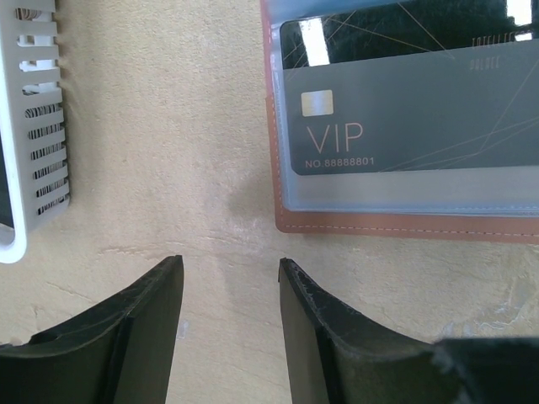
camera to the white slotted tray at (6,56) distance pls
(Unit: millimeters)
About 131 millimeters
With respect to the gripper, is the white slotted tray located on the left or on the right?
Left
